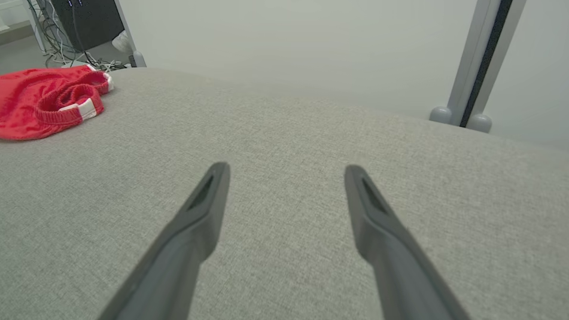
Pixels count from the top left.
Q1. So which is further, the spot at pixel (x=152, y=48) or the spot at pixel (x=479, y=268)? Reply in plain English.
A1. My answer is the spot at pixel (x=152, y=48).

Q2. The spot at pixel (x=106, y=104) and the spot at pixel (x=92, y=272): which of them is farther from the lens? Reply in plain English.
A2. My answer is the spot at pixel (x=106, y=104).

Q3. Find the depth of the spot at pixel (x=489, y=8). Reply in plain English.
A3. It's roughly 45.5 centimeters from the lens.

Q4. distance from the spot at pixel (x=177, y=129) to the spot at pixel (x=106, y=104)? Reply in plain English.
A4. I get 15.5 centimeters.

Q5. the camera and the spot at pixel (x=177, y=129) more than 84 centimeters apart? Reply YES or NO.
A5. NO

